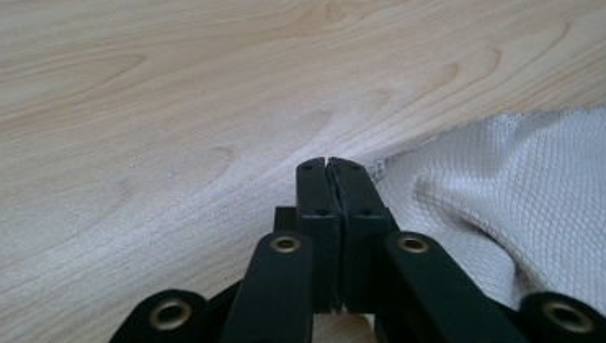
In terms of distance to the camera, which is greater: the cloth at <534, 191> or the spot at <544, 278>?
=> cloth at <534, 191>
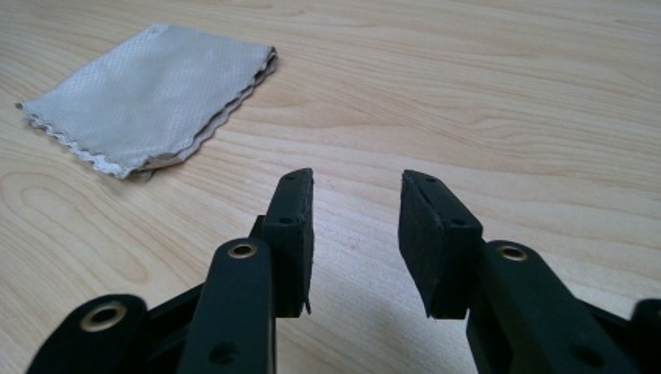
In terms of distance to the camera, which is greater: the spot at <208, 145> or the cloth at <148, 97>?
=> cloth at <148, 97>
